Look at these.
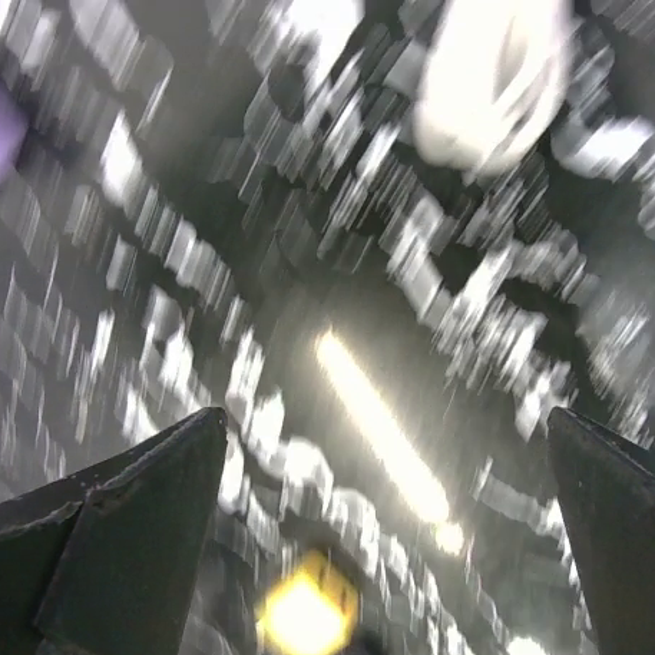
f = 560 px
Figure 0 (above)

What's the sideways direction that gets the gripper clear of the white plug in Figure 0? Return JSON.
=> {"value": "left"}
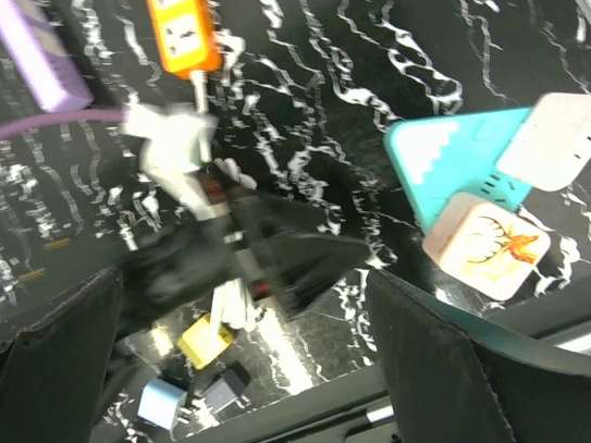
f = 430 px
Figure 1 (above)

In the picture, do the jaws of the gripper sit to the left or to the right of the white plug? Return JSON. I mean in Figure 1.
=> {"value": "left"}
